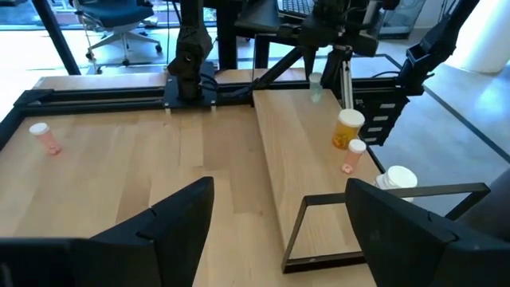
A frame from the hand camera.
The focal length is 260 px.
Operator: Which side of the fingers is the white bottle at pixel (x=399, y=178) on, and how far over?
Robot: Right: 17.8 cm
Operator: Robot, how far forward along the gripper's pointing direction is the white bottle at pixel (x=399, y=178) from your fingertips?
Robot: ~20.9 cm
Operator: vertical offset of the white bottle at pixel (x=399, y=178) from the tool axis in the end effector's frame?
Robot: Down: 10.0 cm
